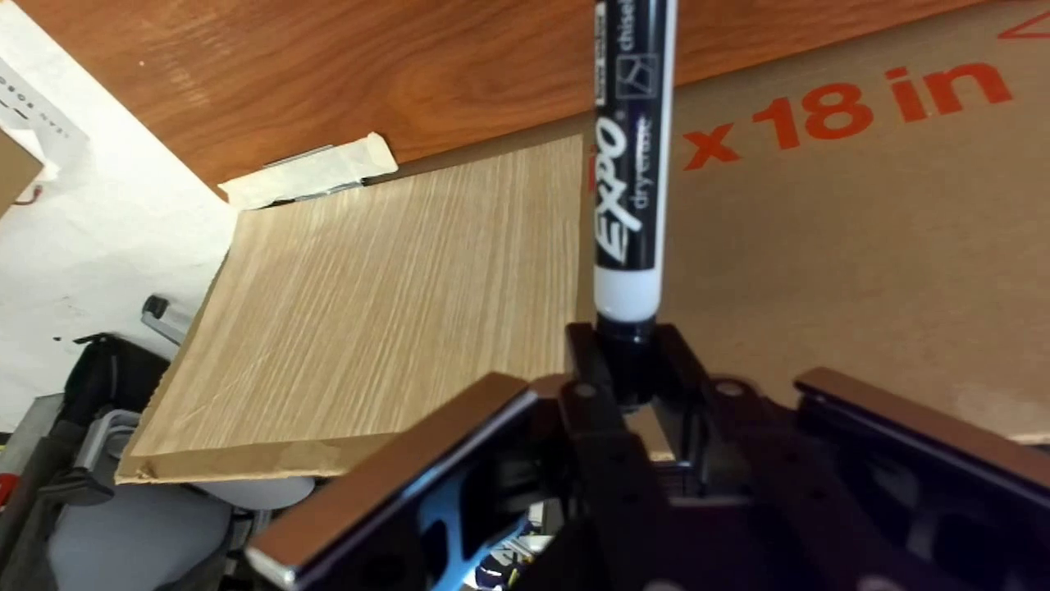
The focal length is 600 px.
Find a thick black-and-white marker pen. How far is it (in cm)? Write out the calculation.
Pixel: (636, 23)
Opposite edges: (595, 170), (667, 170)
Size in the image = 667 - 595 = 72 px
Physical size ≈ 1.6 cm
Distance = focal length · physical size / size in the image = 600 · 1.6 / 72 = 13.3 cm
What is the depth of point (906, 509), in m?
0.110
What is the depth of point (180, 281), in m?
1.736
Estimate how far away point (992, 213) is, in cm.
19.4
